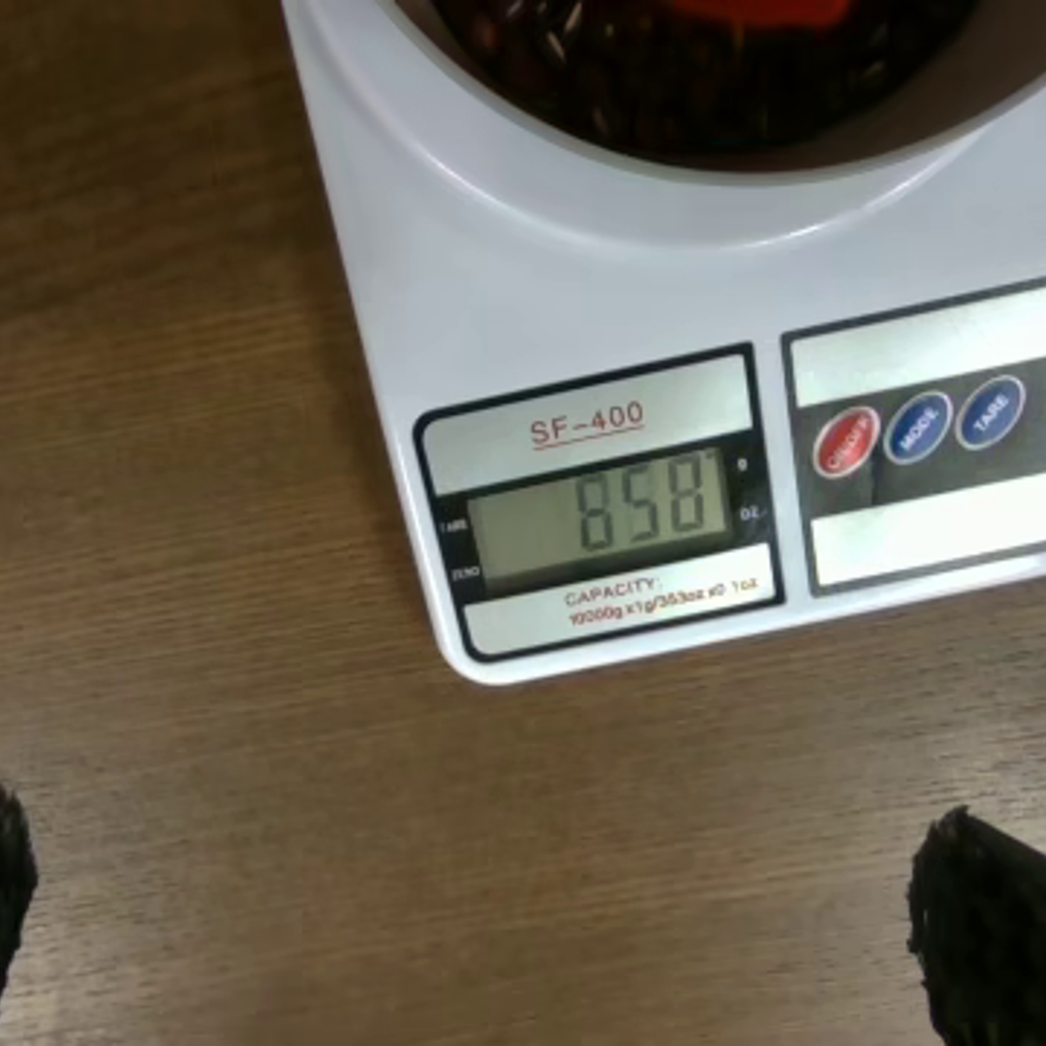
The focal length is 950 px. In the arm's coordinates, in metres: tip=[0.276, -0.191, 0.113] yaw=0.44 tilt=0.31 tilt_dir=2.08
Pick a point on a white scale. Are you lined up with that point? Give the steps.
White scale: at (768, 393)
Where the gripper would land: (496, 610)
Error right in the picture ≈ 0.053 m
Error up in the picture ≈ 0.046 m
Picture right, in the arm's axes = (cos(yaw), sin(yaw)) = (cos(0.44), sin(0.44)) = (0.905, 0.426)
Picture up, in the arm's axes = (-sin(yaw), cos(yaw)) = (-0.426, 0.905)
Move = error right · picture right + error up · picture up = 0.053 · (0.905, 0.426) + 0.046 · (-0.426, 0.905) = (0.028, 0.064) m
New position = tip + move = (0.276, -0.191) + (0.028, 0.064) = (0.304, -0.127) m
Distance to move = √(0.028² + 0.064²) = 0.070 m
Lined up (within 0.02 m)? 0.070 ≥ 0.02, so no
